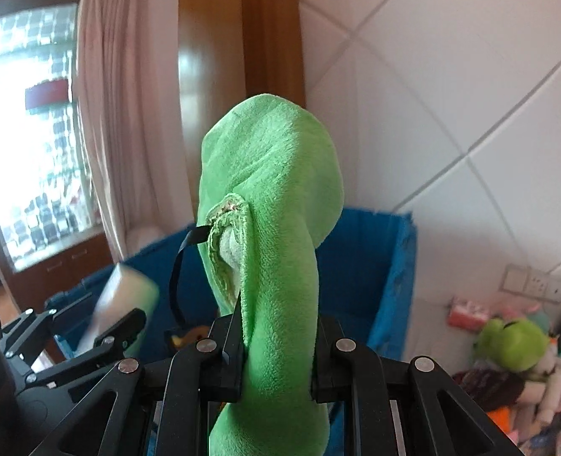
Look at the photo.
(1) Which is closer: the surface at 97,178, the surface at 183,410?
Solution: The surface at 183,410, by the look of it.
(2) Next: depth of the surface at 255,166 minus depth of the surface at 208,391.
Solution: I'd say 4.9 centimeters.
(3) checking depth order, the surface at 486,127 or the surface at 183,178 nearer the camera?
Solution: The surface at 486,127 is the nearer one.
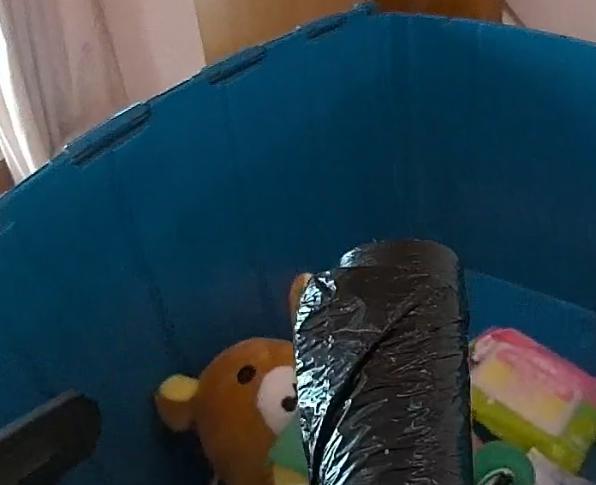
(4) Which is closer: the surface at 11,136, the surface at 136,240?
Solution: The surface at 136,240, by the look of it.
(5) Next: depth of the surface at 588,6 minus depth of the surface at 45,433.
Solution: I'd say 37.3 centimeters.
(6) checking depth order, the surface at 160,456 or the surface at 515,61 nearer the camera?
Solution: The surface at 160,456 is the nearer one.
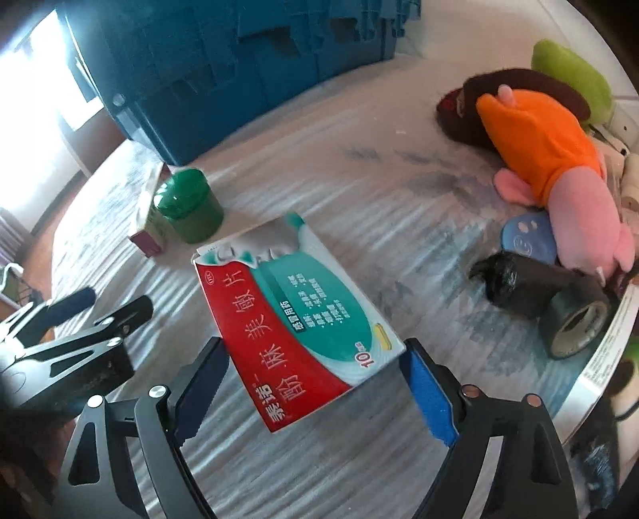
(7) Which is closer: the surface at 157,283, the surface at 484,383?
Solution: The surface at 484,383, by the look of it.
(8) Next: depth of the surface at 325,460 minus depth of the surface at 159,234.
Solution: I'd say -6.6 centimeters.
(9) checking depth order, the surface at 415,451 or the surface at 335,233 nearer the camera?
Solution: The surface at 415,451 is the nearer one.
